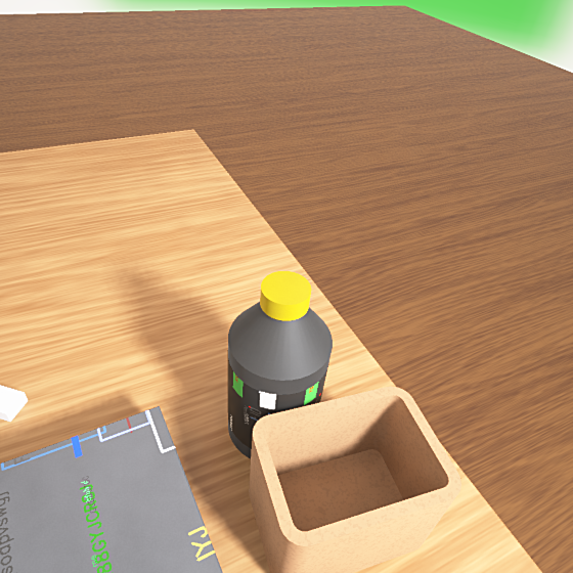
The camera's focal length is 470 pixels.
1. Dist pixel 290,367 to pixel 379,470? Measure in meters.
0.126 m
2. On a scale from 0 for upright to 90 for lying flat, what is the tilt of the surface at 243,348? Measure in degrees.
36 degrees
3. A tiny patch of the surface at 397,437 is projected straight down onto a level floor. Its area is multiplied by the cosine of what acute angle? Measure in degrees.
90 degrees
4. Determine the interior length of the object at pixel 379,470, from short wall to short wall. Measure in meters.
0.095 m
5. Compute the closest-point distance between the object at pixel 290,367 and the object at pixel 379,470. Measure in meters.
0.004 m
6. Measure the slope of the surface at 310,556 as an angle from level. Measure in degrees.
90 degrees
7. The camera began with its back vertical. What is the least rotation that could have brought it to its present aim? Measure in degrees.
42 degrees
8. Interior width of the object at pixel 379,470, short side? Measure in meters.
0.065 m
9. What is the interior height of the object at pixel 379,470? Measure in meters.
0.069 m
